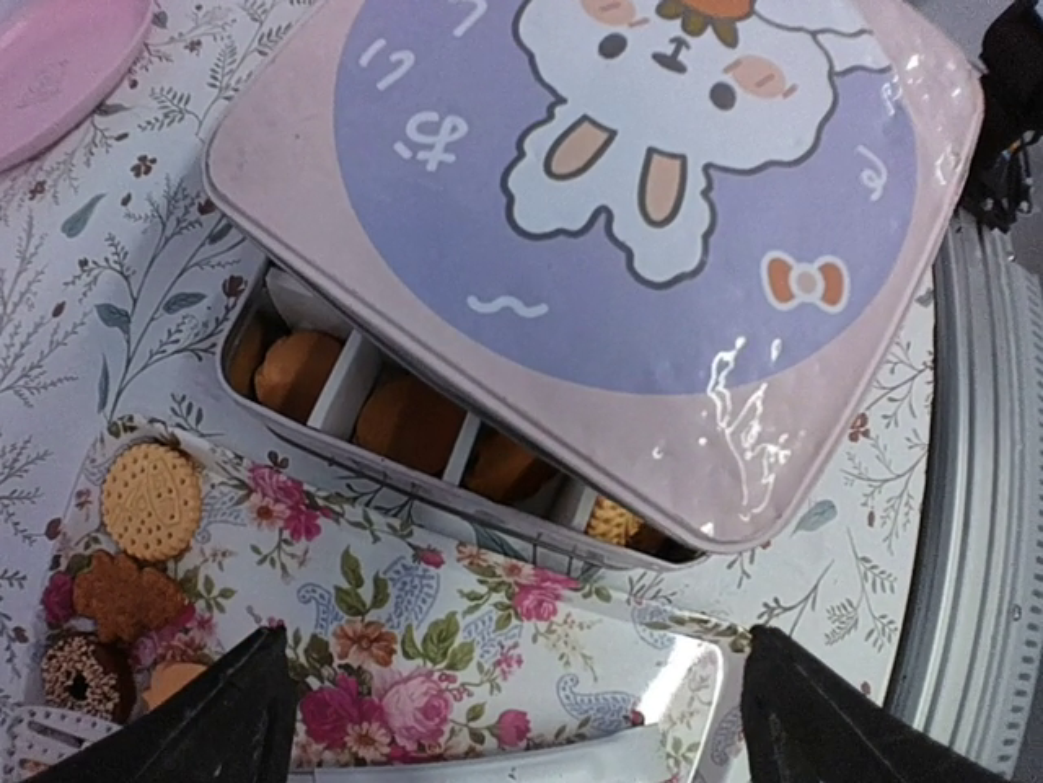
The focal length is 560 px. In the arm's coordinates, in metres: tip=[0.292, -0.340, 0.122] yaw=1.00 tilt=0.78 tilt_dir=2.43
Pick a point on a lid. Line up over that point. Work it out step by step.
Lid: at (646, 224)
Where the gripper would land: (476, 613)
Gap right in the picture ≈ 0.029 m
Gap up in the picture ≈ 0.092 m
Picture right, in the arm's axes = (cos(yaw), sin(yaw)) = (cos(1.00), sin(1.00)) = (0.540, 0.841)
Picture up, in the arm's axes = (-sin(yaw), cos(yaw)) = (-0.841, 0.540)
Move = gap right × picture right + gap up × picture up = 0.029 × (0.540, 0.841) + 0.092 × (-0.841, 0.540) = (-0.062, 0.074) m
Target = tip + move = (0.292, -0.340) + (-0.062, 0.074) = (0.230, -0.266) m
Distance to move = √((-0.062)² + 0.074²) = 0.097 m
Lined up to begin with (within 0.02 m)? 0.097 ≥ 0.02, so no
